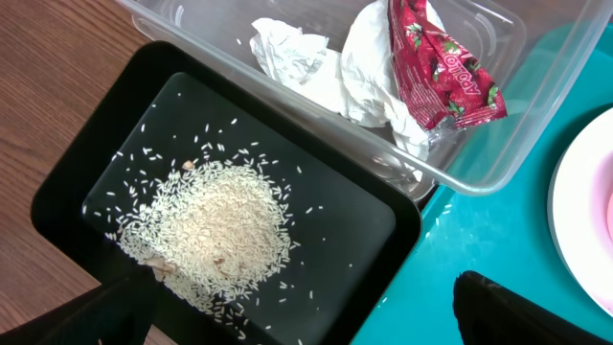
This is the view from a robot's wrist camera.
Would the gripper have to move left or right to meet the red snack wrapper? For the red snack wrapper, it's right.
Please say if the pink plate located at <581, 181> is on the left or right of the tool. Right, I think.
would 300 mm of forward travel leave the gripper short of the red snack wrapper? No
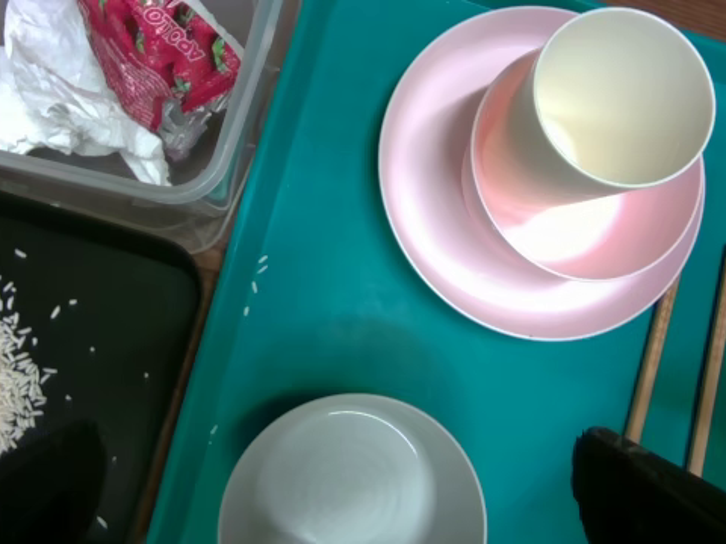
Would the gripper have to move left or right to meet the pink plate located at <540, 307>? For the pink plate located at <540, 307>, it's right.
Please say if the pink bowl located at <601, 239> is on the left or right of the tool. Right, I think.
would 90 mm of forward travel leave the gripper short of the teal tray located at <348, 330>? Yes
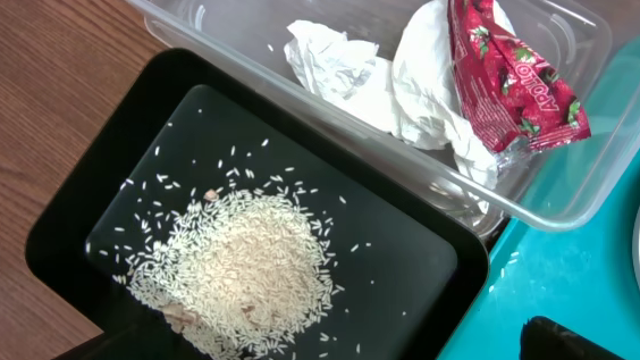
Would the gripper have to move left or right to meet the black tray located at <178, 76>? For the black tray, it's left.
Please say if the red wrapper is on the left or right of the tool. Right, I think.
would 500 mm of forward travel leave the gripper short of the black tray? No
